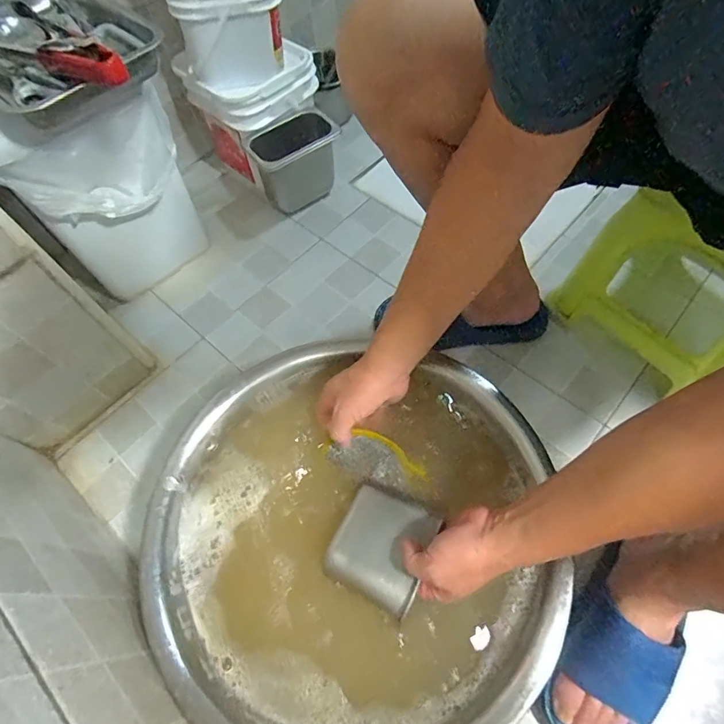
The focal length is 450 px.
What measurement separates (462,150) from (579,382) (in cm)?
45.5

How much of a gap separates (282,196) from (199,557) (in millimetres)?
687

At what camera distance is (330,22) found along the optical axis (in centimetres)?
104.6

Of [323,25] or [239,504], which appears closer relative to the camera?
[239,504]

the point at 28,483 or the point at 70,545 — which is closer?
the point at 70,545

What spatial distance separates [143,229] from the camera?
2.468ft

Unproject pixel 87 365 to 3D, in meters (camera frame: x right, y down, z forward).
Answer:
(-0.388, 0.004, 0.638)

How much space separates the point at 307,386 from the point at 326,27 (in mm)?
924

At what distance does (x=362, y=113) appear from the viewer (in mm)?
440

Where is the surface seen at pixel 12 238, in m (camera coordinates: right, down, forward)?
(-0.365, -0.129, 0.471)

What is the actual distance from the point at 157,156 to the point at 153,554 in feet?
1.769

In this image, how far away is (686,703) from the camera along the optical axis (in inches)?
20.92

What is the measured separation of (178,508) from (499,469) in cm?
37.8

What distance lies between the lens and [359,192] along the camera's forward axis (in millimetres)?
945

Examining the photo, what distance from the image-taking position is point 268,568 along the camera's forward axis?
50.1 centimetres

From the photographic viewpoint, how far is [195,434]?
0.565 metres

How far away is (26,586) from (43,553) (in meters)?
0.068

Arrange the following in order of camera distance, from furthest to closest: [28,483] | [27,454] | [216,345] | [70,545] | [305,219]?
[305,219] → [216,345] → [27,454] → [28,483] → [70,545]

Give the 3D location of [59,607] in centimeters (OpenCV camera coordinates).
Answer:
(-26.3, 21.4, 39.3)

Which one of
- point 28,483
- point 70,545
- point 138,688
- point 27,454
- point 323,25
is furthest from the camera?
point 323,25

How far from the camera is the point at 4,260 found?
1.579 feet

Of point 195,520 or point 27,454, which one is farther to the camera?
point 27,454

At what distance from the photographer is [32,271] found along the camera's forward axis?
0.508 metres
